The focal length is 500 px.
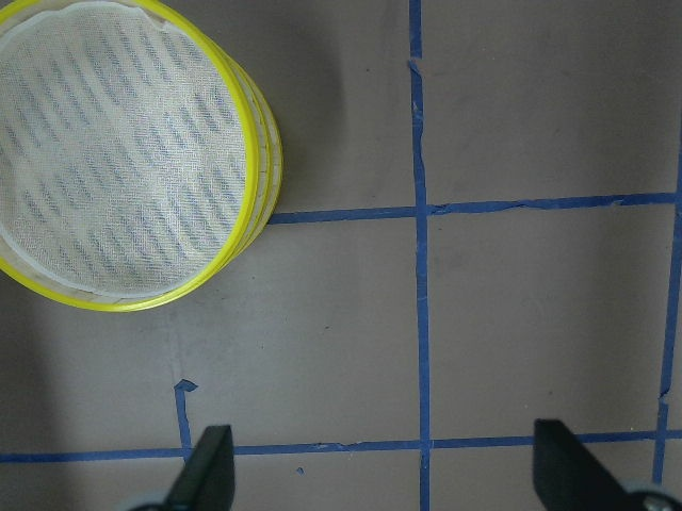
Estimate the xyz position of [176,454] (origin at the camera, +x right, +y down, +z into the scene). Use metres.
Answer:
(-0.172, 0.204, 0.509)

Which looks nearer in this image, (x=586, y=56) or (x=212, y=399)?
(x=586, y=56)

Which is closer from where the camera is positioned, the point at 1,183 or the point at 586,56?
the point at 1,183

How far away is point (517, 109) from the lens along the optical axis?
43.4cm

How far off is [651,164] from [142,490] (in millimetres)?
591

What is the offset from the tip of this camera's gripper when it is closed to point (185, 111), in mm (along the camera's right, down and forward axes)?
(-126, -162, 199)

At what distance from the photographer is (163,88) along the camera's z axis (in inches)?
14.02

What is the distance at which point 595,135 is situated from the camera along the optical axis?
436 mm

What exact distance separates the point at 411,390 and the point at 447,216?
0.17 metres

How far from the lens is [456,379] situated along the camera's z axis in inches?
19.07

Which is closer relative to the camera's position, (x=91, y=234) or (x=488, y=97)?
(x=91, y=234)

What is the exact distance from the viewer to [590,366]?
0.48 metres

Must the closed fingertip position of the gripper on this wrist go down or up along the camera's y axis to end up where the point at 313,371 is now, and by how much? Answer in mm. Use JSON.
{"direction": "down", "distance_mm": 56}

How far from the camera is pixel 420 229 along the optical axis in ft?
1.50

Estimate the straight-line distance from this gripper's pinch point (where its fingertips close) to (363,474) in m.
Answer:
0.39

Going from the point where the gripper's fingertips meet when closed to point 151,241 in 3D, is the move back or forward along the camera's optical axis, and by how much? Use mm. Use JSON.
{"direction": "forward", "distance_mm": 216}

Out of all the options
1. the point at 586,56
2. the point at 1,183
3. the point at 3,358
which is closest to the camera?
the point at 1,183

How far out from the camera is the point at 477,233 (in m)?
0.46

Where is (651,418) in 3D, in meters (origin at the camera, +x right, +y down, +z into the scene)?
(0.305, 0.162, 0.487)

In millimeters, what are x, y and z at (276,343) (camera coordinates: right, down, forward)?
(-65, 86, 482)

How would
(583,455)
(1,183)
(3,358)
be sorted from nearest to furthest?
(583,455), (1,183), (3,358)

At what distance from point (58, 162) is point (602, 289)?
47.5cm

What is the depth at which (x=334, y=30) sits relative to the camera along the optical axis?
0.42m

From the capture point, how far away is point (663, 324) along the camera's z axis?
1.537 ft

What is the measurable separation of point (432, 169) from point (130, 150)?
0.821 ft

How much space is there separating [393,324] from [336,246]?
0.09m

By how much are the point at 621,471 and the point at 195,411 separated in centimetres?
43.5
